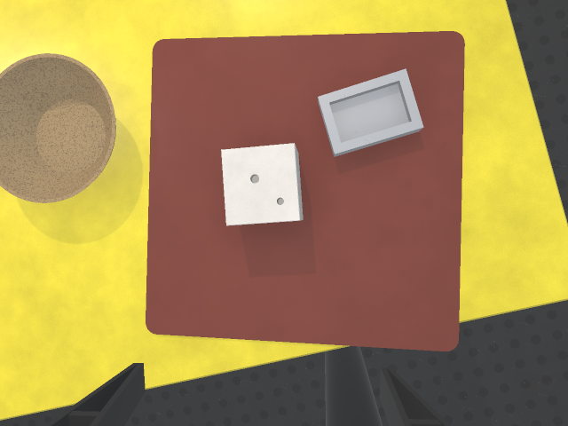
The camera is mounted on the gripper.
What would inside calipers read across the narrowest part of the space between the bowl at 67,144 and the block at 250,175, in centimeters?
around 10.1 centimeters
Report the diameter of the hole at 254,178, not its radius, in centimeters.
around 0.7 centimeters
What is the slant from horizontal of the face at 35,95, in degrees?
around 48°
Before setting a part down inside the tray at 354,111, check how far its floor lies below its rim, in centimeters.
around 0.8 centimeters
